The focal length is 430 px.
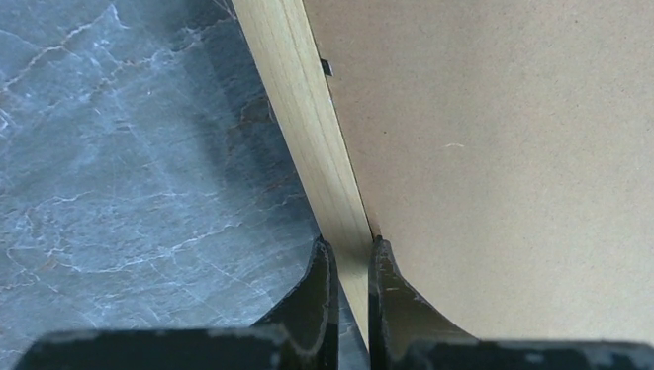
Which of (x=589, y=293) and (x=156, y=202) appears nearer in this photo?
(x=156, y=202)

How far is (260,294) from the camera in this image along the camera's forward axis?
6.80 inches

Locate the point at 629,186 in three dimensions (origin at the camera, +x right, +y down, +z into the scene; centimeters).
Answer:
(12.7, 0.1, 16.9)

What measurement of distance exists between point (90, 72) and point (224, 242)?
6.8 cm

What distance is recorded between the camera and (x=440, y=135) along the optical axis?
0.471 ft

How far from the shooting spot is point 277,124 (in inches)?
5.23

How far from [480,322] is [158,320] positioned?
0.146 m

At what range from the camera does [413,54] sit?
126mm

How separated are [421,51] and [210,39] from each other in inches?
2.35

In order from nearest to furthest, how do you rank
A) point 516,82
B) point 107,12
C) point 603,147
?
1. point 107,12
2. point 516,82
3. point 603,147

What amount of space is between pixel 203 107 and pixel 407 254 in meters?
0.096

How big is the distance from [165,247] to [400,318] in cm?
10.1

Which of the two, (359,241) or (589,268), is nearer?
(359,241)

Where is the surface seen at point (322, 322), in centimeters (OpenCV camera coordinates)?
(-0.1, 2.6, 8.0)

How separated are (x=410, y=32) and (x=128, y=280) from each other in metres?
0.129

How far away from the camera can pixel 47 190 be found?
13.6cm

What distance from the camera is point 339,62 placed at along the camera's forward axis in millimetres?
125

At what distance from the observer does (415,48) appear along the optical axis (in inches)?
4.94

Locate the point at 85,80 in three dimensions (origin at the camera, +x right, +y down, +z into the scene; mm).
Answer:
(-64, -28, 119)

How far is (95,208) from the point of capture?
0.464 feet

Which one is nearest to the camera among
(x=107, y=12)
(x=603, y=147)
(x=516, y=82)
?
(x=107, y=12)

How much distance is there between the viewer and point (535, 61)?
0.133m

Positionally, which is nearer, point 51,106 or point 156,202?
point 51,106
